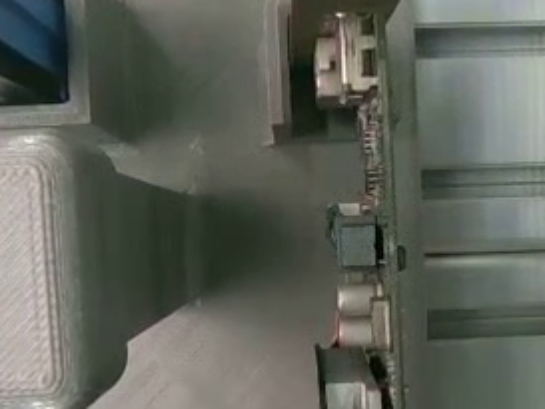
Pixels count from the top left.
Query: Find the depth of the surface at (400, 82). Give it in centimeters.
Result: 21.6 centimetres
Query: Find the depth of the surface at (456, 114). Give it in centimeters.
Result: 22.1 centimetres
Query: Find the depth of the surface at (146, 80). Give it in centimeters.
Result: 22.0 centimetres
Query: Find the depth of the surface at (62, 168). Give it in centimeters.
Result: 7.8 centimetres
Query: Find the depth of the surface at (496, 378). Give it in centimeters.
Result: 21.8 centimetres
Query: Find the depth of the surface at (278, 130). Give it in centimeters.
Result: 18.4 centimetres
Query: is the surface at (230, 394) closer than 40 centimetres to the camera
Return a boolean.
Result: true
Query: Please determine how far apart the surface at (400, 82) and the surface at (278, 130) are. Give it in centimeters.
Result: 4.9 centimetres
